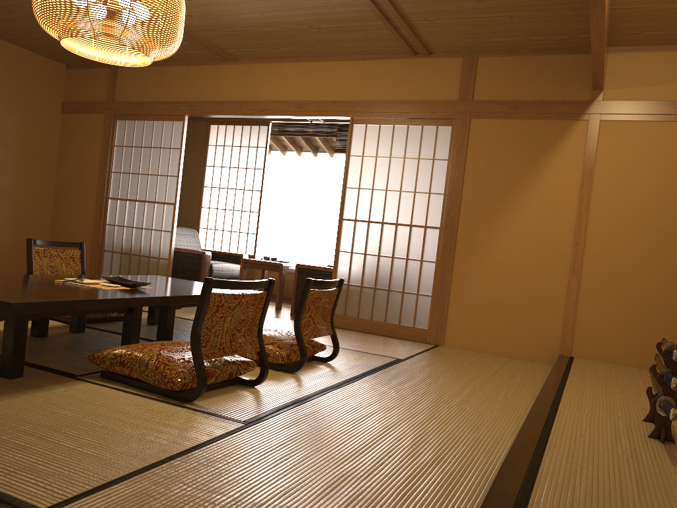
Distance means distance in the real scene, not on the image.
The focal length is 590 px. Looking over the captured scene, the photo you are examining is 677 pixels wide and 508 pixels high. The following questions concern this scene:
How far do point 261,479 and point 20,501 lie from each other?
65 centimetres

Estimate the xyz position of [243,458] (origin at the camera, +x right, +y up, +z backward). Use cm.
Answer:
(-32, -64, -195)

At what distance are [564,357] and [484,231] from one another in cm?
117

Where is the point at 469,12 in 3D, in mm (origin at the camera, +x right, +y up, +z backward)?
(929, 1802, -4170)

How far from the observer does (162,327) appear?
11.4 ft

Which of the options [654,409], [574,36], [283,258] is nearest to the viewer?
[654,409]

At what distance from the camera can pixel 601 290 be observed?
4505mm

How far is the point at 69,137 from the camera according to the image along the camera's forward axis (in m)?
6.84

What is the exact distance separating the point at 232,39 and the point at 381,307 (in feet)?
12.6

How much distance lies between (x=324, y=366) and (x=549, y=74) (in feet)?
9.83

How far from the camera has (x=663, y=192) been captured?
171 inches

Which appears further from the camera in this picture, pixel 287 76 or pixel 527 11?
pixel 287 76

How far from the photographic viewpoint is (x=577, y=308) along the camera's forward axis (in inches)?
180

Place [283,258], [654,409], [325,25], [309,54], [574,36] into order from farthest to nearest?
[283,258] > [309,54] > [325,25] > [574,36] > [654,409]

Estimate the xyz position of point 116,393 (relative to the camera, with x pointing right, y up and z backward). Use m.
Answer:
(-0.96, -0.55, -2.53)

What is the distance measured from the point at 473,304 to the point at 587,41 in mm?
2213

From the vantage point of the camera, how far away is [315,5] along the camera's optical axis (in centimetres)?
435

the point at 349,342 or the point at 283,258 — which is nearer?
the point at 349,342

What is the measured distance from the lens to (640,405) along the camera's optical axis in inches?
120

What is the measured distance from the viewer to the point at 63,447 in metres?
1.88

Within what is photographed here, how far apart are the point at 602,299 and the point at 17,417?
399cm

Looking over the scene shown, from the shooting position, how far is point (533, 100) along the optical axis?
4720 mm

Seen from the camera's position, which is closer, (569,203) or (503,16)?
(503,16)
